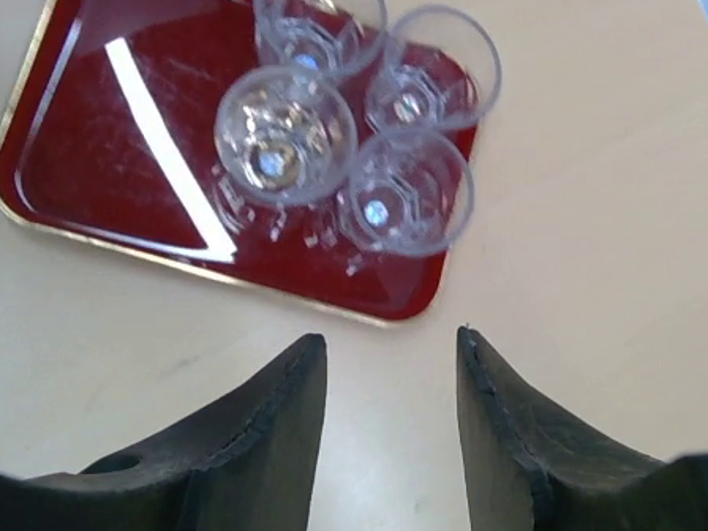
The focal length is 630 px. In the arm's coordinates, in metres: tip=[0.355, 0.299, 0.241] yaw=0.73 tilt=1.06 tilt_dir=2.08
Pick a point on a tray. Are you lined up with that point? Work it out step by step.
Tray: pixel (78, 150)
Going straight down, the gripper lands at: (268, 354)
Error right in the picture ≈ -0.099 m
Error up in the picture ≈ 0.102 m
Picture right, in the arm's axes = (cos(yaw), sin(yaw)) = (cos(0.73), sin(0.73)) = (0.745, 0.667)
Picture up, in the arm's axes = (-sin(yaw), cos(yaw)) = (-0.667, 0.745)
Move = error right · picture right + error up · picture up = -0.099 · (0.745, 0.667) + 0.102 · (-0.667, 0.745) = (-0.142, 0.010) m
Goal = tip + move = (0.355, 0.299) + (-0.142, 0.010) = (0.213, 0.309) m
Distance to move = √((-0.142)² + 0.010²) = 0.142 m
Lined up (within 0.02 m)? 0.142 ≥ 0.02, so no
